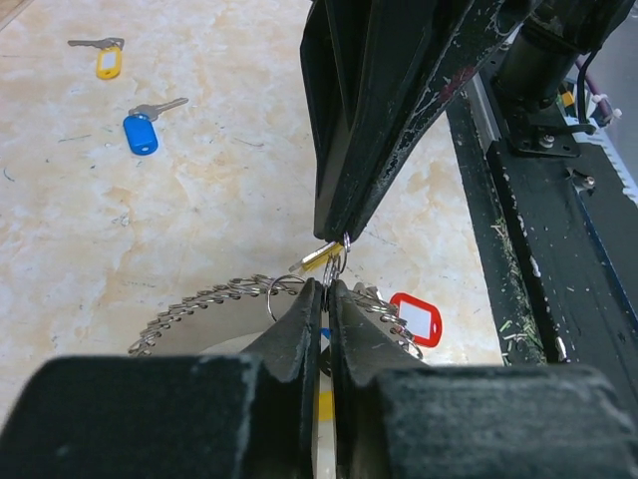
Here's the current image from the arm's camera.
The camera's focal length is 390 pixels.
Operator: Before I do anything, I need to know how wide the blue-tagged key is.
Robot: Approximately 2.1 cm
